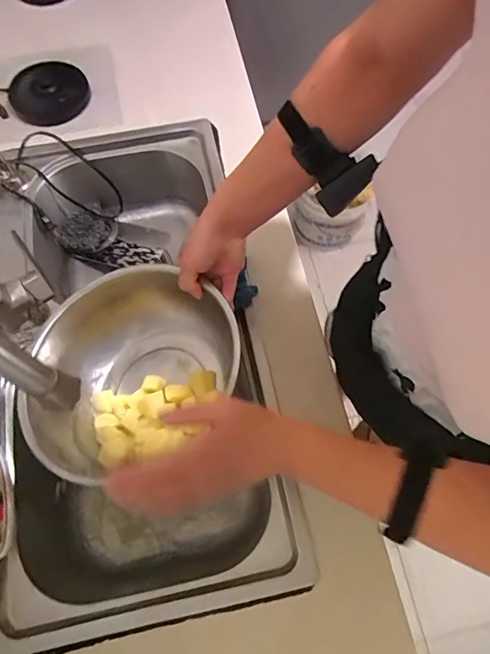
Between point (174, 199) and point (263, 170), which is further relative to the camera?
point (174, 199)

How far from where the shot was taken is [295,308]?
66.8 cm

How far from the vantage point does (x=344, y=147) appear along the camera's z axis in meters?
0.446

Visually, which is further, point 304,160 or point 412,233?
point 304,160

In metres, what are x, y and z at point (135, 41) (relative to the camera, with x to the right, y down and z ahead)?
(-0.281, -0.729, 1.114)

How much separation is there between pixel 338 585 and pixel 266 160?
56.5 cm

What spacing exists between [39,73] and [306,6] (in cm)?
90.6

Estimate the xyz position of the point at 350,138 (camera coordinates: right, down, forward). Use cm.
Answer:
(10.6, -19.0, 43.9)

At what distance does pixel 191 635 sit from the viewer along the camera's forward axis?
601 millimetres

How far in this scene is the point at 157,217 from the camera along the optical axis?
863 mm

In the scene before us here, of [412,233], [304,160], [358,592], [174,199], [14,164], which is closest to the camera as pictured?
[412,233]

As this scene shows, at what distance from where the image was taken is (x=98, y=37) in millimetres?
998

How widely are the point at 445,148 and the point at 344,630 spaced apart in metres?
0.587

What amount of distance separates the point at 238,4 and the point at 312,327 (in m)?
1.067

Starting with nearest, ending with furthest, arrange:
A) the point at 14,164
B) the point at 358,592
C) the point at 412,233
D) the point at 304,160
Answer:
the point at 412,233, the point at 304,160, the point at 358,592, the point at 14,164

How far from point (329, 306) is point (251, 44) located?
2.734 ft

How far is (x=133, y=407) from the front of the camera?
22.05 inches

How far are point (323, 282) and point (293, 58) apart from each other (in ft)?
2.396

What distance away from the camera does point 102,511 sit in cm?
69.3

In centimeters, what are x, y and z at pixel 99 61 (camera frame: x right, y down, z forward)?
(-27.8, -50.6, 83.3)

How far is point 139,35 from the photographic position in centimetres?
111.1

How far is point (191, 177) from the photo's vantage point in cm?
82.5
